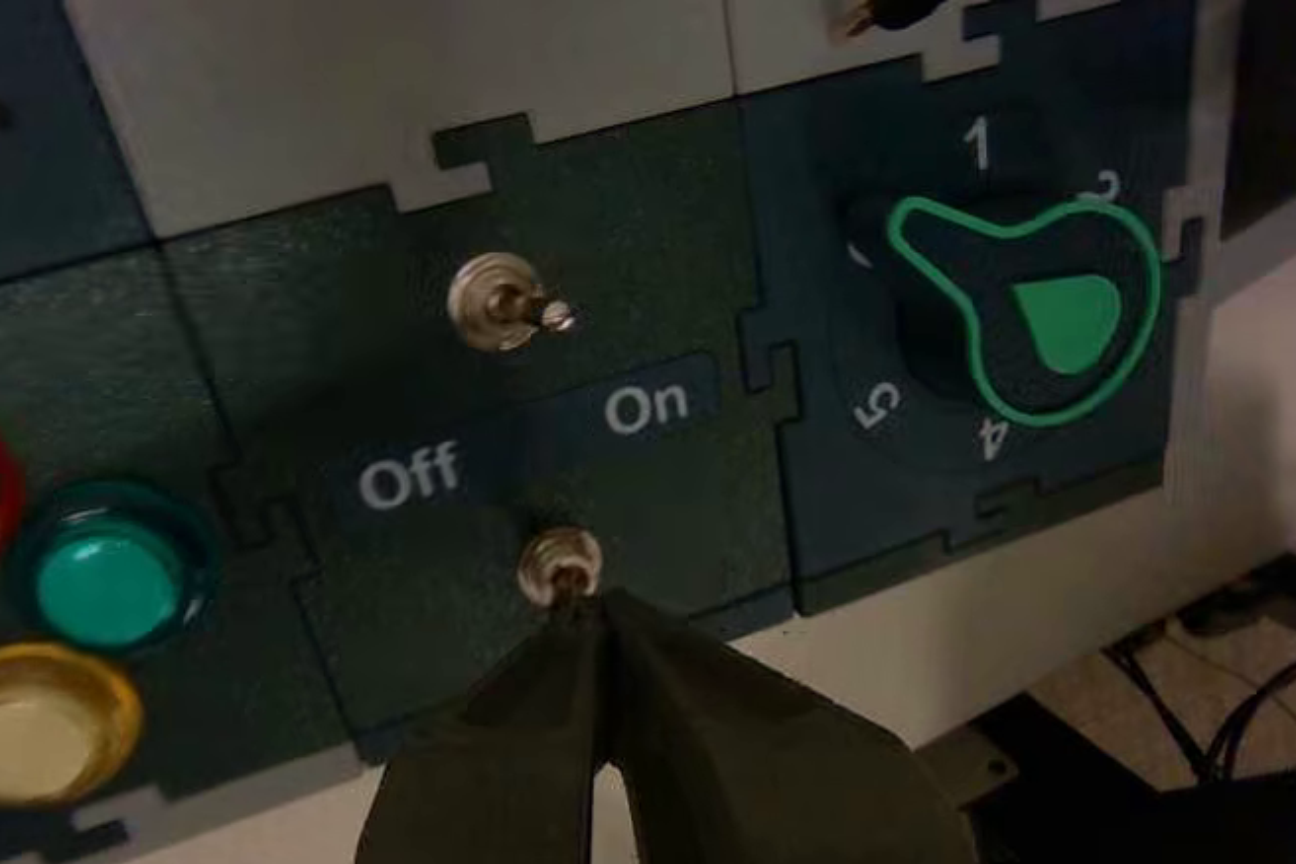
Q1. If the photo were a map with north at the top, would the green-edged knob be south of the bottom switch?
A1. No.

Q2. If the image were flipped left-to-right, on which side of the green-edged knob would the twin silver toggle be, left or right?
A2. Right.

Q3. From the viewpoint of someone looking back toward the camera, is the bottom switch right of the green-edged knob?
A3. Yes.

